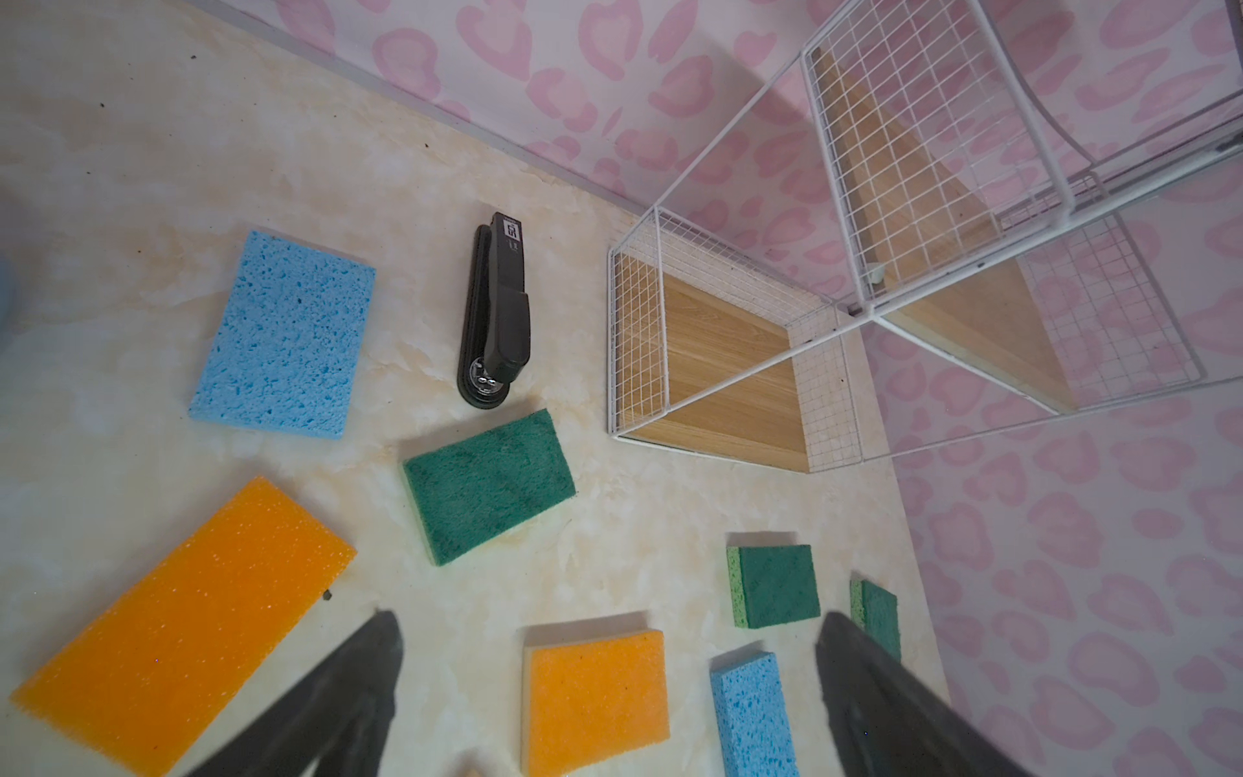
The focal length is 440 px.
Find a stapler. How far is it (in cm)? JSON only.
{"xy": [494, 354], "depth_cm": 30.5}
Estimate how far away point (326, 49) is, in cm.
37.9
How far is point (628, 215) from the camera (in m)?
0.516
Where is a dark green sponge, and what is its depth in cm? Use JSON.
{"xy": [874, 605], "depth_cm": 52.8}
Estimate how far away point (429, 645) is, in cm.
28.3
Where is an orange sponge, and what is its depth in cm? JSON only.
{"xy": [157, 665], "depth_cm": 20.4}
